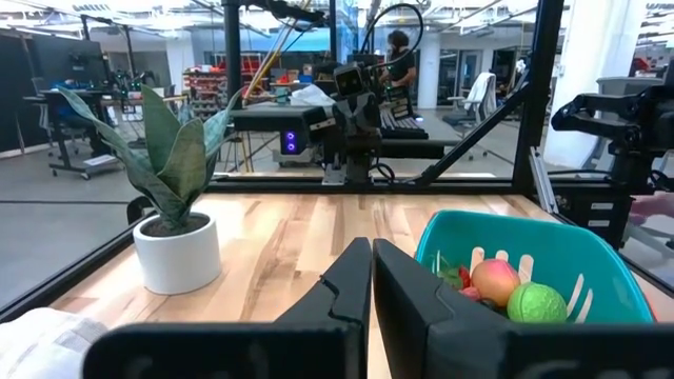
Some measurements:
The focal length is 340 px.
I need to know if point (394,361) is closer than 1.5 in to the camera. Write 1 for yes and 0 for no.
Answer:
0
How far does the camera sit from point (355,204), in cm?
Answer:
Around 72.0 cm.
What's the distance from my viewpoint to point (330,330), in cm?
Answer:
About 3.5 cm.
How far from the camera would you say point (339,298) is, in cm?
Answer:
Estimated at 6.7 cm.
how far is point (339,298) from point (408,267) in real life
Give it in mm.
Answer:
Straight line: 23 mm.
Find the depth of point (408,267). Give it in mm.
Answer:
The camera is 82 mm from point (408,267).
